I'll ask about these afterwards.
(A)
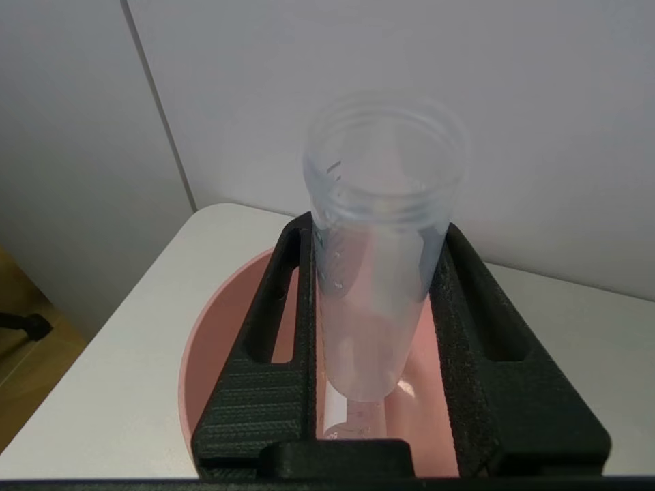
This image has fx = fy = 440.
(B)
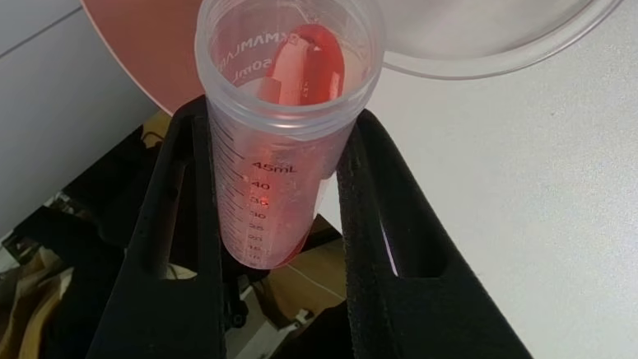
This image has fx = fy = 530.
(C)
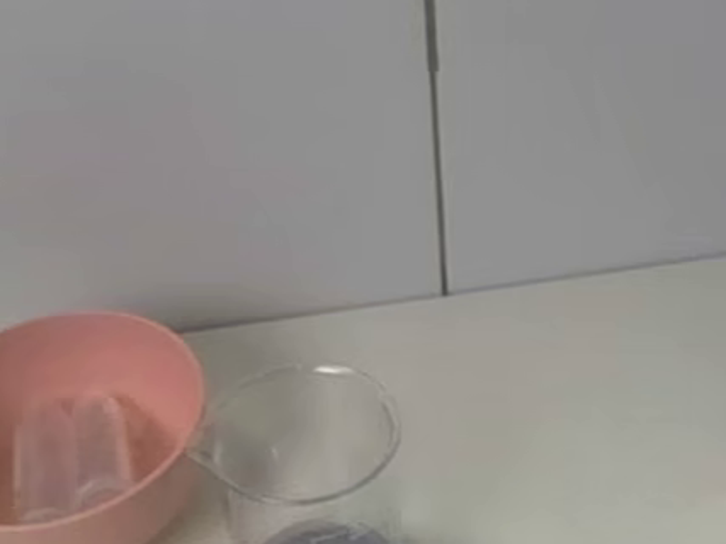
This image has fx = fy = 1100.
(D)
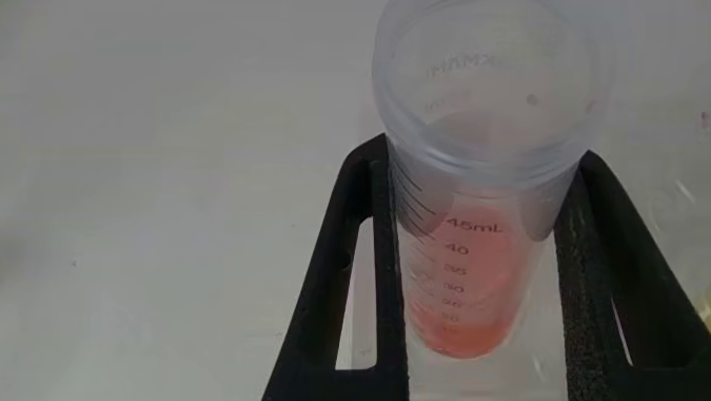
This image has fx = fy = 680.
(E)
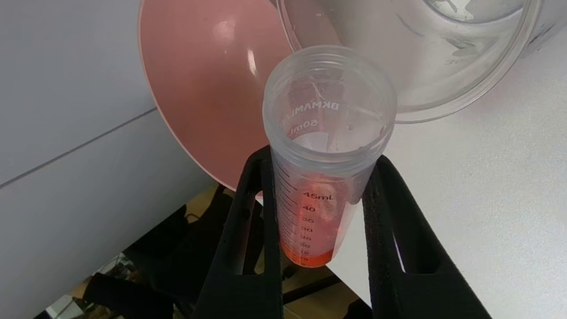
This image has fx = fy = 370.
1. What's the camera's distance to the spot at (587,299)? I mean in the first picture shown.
29.3 cm
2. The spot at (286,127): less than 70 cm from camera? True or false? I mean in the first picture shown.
True
